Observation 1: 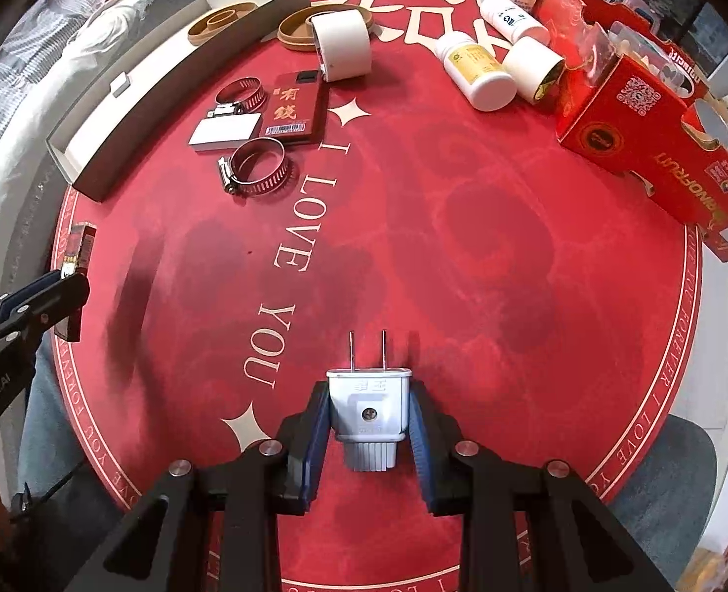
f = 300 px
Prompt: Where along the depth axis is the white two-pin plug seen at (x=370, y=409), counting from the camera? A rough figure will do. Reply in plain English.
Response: Measured from the camera, the white two-pin plug seen at (x=370, y=409) is 4 in away.

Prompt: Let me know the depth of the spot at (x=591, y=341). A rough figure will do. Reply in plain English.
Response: The distance from the camera to the spot at (x=591, y=341) is 5 in.

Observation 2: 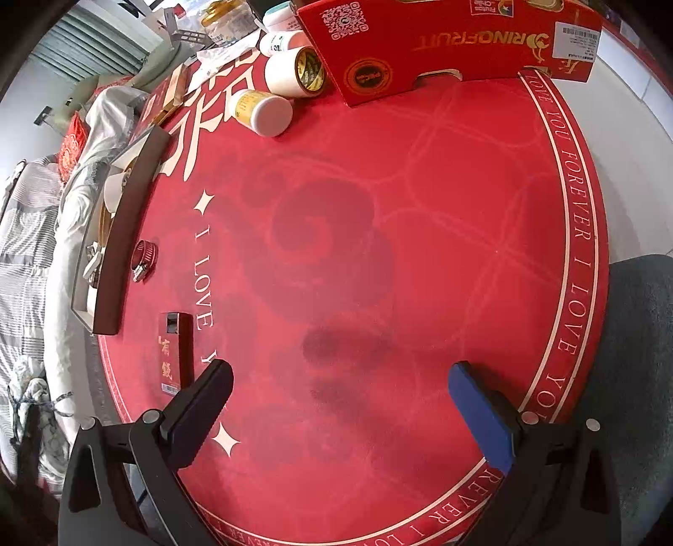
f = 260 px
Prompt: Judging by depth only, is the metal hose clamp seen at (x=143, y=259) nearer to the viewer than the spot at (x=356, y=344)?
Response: no

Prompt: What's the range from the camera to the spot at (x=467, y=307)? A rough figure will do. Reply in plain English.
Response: The camera is separated from the spot at (x=467, y=307) by 5 in.

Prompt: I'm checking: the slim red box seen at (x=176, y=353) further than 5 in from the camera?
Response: yes

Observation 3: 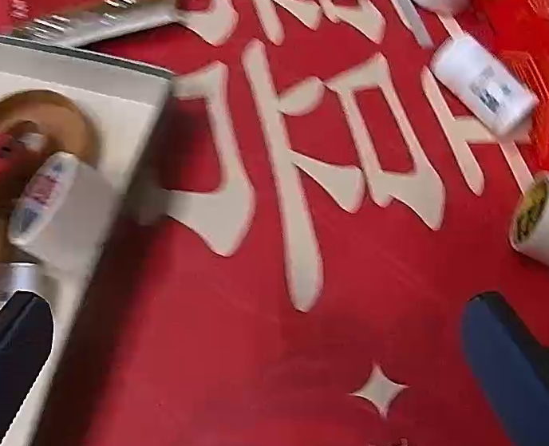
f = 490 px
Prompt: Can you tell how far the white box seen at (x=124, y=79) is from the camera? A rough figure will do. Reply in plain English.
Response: From the look of it, the white box seen at (x=124, y=79) is 11 in from the camera.

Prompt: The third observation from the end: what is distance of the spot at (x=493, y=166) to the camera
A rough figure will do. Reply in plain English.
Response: Relative to the camera, the spot at (x=493, y=166) sits at a depth of 6 in.

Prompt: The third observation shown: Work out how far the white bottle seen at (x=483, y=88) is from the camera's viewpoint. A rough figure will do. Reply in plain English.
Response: The range from the camera to the white bottle seen at (x=483, y=88) is 11 in.

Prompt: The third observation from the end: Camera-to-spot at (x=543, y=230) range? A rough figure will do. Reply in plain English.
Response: In camera coordinates, the spot at (x=543, y=230) has a depth of 6 in.

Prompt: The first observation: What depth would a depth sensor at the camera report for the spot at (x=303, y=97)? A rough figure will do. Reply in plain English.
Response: The distance from the camera to the spot at (x=303, y=97) is 6 in.

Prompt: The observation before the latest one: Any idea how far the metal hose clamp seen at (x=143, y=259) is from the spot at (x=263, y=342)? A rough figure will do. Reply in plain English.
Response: The actual distance between the metal hose clamp seen at (x=143, y=259) and the spot at (x=263, y=342) is close to 7 in.

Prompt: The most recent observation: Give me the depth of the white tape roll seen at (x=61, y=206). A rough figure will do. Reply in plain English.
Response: The distance between the lens and the white tape roll seen at (x=61, y=206) is 8 in.

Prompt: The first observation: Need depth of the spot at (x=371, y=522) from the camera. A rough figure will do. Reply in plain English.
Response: The camera depth at the spot at (x=371, y=522) is 5 in.

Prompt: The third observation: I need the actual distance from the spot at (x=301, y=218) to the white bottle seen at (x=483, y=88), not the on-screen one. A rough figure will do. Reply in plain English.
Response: The distance of the spot at (x=301, y=218) from the white bottle seen at (x=483, y=88) is about 6 in.

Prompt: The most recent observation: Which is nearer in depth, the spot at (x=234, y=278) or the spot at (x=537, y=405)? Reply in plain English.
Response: For the spot at (x=234, y=278) versus the spot at (x=537, y=405), closer to the camera is the spot at (x=537, y=405).

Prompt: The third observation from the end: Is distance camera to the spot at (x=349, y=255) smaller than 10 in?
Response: yes

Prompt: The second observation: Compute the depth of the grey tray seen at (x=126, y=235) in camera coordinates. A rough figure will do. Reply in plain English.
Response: The depth of the grey tray seen at (x=126, y=235) is 9 in.

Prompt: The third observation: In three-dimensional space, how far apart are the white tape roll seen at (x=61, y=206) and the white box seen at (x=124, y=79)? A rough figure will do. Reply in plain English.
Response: Straight-line distance, the white tape roll seen at (x=61, y=206) to the white box seen at (x=124, y=79): 4 in.

